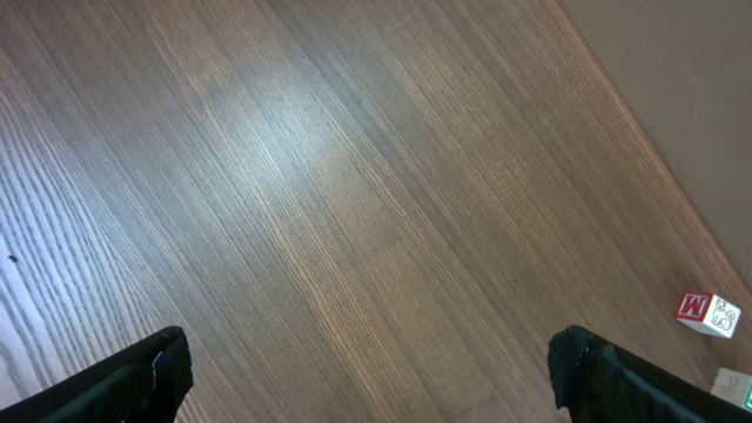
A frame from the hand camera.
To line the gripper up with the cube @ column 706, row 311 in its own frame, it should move 30.6 cm to the right and 16.4 cm down.
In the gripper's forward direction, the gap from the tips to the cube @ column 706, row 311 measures 20.3 cm.
